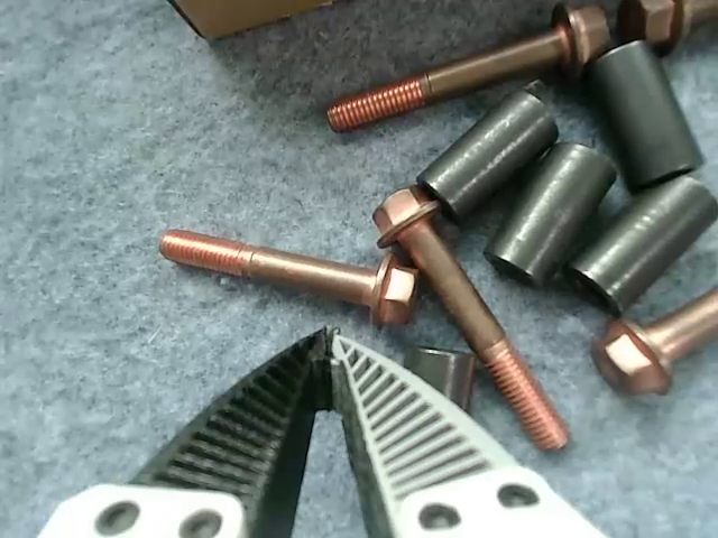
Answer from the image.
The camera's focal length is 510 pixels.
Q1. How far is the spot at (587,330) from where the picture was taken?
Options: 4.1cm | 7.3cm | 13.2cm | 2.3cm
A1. 13.2cm

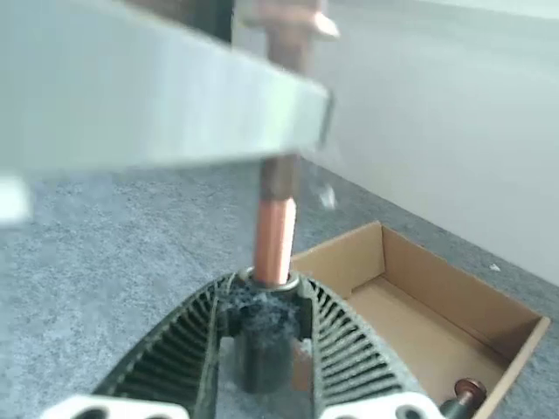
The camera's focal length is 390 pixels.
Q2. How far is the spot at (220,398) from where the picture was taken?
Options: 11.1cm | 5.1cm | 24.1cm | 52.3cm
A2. 24.1cm

